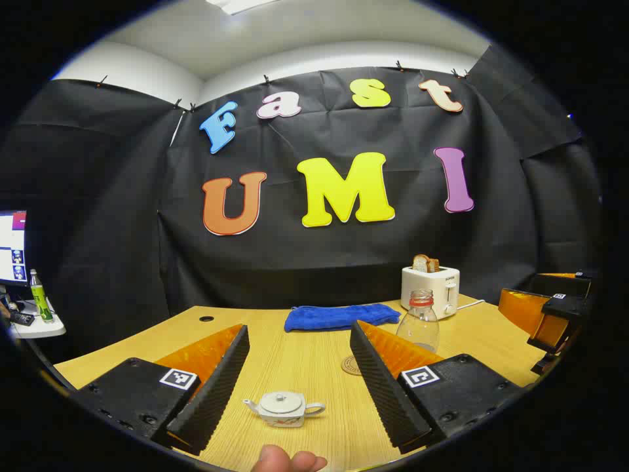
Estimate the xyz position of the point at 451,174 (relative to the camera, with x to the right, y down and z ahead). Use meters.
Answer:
(0.543, -0.279, 0.667)

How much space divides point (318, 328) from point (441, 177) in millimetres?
744

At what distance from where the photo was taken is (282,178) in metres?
0.77

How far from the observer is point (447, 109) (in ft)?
2.28

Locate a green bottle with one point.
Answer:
(40, 296)

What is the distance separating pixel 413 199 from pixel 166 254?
41.79 inches

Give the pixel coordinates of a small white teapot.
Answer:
(284,408)

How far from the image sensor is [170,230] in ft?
2.57

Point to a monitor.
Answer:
(6, 246)

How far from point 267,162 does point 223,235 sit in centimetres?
38.0

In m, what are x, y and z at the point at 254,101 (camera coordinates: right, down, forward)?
(-0.299, -0.808, 0.853)

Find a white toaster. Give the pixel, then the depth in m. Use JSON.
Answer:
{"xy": [432, 283], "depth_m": 0.477}

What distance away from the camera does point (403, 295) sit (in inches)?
24.58

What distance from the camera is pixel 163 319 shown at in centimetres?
69.3

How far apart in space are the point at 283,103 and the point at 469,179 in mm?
917

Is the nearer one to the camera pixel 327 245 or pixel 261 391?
pixel 261 391

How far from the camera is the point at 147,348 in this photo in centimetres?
30.8

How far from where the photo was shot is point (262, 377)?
294mm

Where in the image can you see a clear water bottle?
(418, 322)

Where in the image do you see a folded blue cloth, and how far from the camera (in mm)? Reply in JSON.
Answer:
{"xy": [340, 316], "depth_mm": 567}

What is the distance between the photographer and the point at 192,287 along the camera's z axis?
2.541 feet

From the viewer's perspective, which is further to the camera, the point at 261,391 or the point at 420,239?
the point at 420,239

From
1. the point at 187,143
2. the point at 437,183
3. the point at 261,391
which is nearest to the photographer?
the point at 261,391
